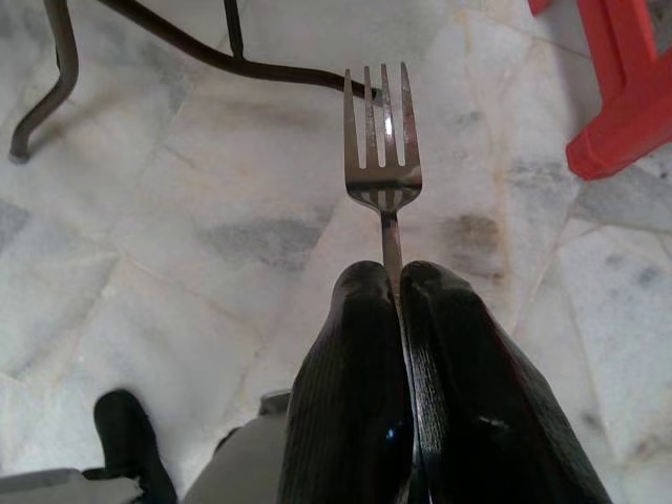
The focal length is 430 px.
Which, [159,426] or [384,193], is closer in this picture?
[384,193]

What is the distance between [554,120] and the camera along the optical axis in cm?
65.8

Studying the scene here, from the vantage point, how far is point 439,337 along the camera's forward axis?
0.07m

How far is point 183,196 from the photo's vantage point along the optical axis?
66.3 centimetres

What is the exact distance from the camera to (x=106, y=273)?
0.65 metres

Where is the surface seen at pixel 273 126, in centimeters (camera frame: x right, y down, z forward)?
(-10.3, -19.2, 67.3)

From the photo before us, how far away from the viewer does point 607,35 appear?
541mm

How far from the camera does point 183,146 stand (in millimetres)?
678

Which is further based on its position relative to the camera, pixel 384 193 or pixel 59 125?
pixel 59 125

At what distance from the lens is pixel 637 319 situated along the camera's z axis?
610 millimetres

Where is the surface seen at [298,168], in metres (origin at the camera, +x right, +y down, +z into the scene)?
(-0.061, -0.122, 0.659)

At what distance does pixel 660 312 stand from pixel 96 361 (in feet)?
2.73

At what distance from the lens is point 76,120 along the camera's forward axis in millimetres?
699

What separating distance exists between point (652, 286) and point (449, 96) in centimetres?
41.5

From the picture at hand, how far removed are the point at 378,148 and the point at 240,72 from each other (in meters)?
0.49

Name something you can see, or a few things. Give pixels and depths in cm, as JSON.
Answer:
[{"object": "silver metal fork", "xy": [384, 189], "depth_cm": 12.4}]

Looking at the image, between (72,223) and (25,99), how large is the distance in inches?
9.61
